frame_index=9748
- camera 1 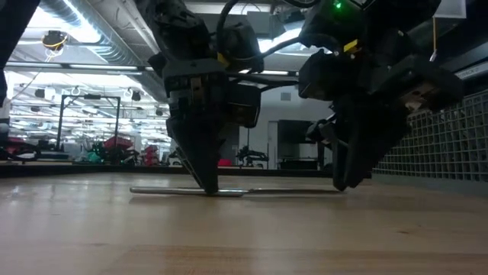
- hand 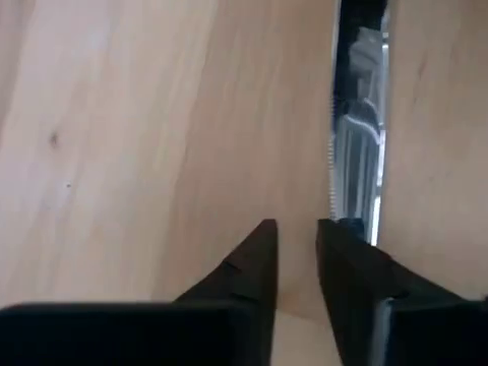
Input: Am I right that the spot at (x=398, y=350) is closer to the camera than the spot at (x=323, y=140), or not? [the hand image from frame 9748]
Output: Yes.
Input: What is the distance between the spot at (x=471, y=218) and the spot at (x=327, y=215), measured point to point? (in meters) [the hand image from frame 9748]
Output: Approximately 0.05 metres.
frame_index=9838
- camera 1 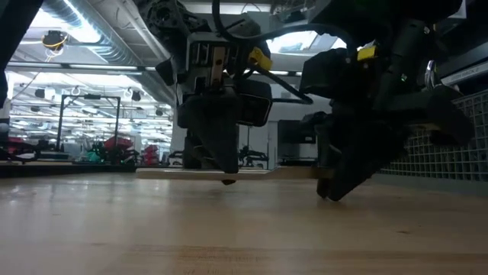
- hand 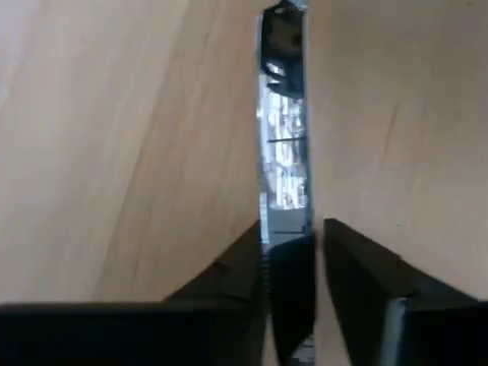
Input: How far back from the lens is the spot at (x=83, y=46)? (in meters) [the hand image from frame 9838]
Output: Approximately 0.11 metres.
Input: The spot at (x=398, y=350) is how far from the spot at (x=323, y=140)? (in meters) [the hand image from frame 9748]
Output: Approximately 0.08 metres.
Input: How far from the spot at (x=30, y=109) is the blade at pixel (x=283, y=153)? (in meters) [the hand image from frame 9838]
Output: Approximately 0.08 metres.
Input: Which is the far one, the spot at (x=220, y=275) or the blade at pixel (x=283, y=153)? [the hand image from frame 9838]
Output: The blade at pixel (x=283, y=153).
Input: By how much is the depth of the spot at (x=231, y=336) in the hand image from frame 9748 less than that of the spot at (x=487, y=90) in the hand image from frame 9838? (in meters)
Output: 0.08 metres.
